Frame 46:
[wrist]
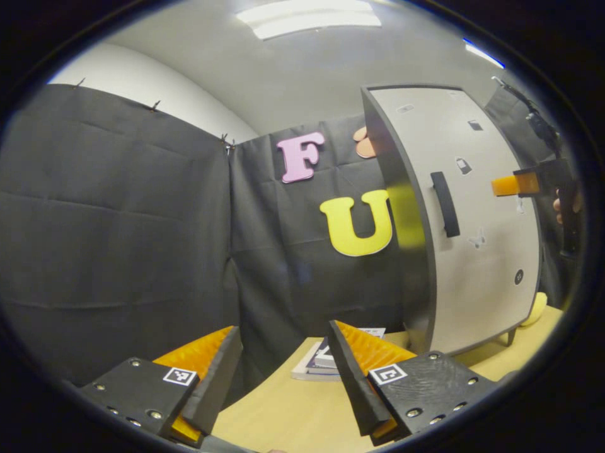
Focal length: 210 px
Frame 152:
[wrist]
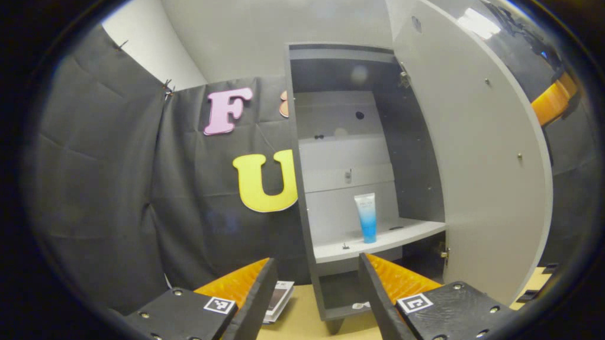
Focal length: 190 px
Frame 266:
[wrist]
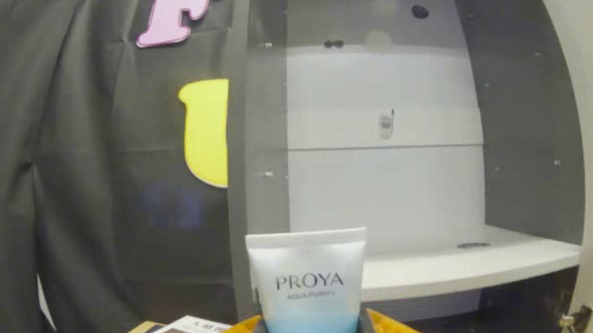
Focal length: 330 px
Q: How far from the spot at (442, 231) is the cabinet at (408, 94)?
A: 79 mm.
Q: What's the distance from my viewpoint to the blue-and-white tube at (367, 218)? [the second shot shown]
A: 454 mm.
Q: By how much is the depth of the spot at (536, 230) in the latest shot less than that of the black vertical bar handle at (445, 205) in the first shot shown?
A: 211 mm.
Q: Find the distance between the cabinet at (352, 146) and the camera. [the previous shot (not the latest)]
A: 780 mm.
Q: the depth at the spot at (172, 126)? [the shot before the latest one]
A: 967 mm.
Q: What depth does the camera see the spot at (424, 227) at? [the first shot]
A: 356 mm.
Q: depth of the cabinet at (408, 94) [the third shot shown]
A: 150 mm.
